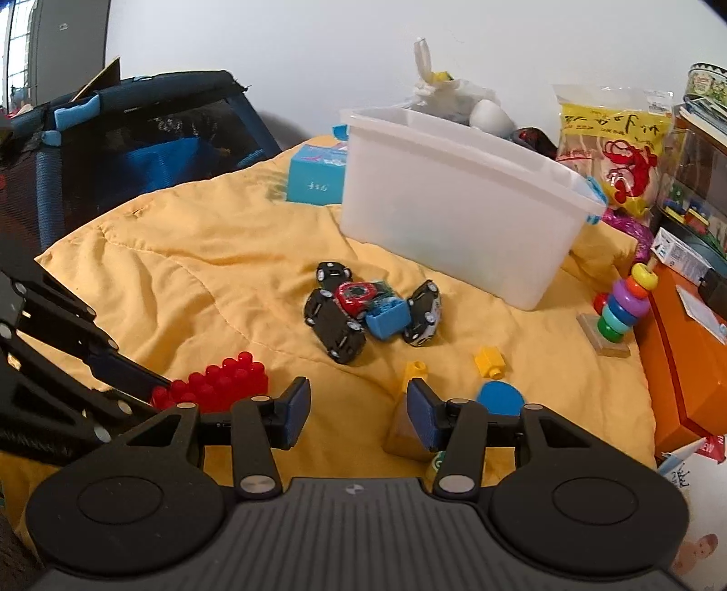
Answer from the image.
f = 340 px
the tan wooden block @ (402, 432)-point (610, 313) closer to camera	The tan wooden block @ (402, 432)
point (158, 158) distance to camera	57 cm
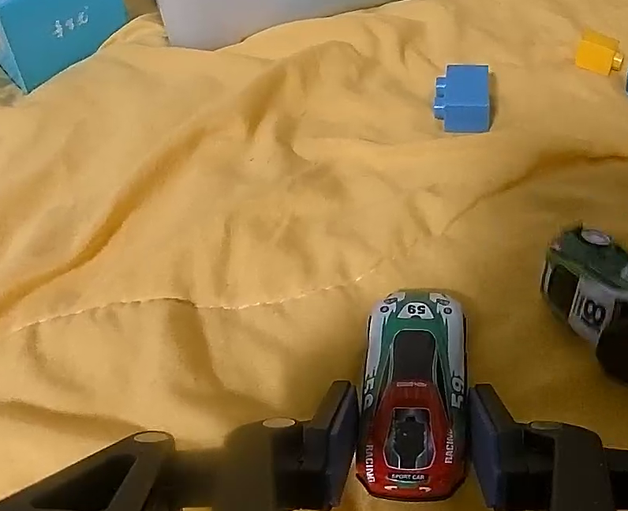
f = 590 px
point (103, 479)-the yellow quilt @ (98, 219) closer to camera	Point (103, 479)
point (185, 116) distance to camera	26 cm
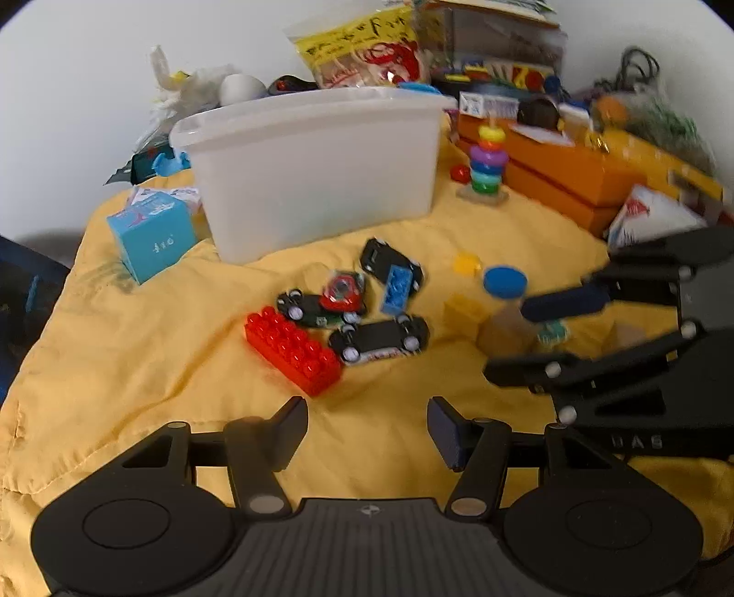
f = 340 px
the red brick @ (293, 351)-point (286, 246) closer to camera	The red brick @ (293, 351)
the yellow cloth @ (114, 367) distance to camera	20 cm
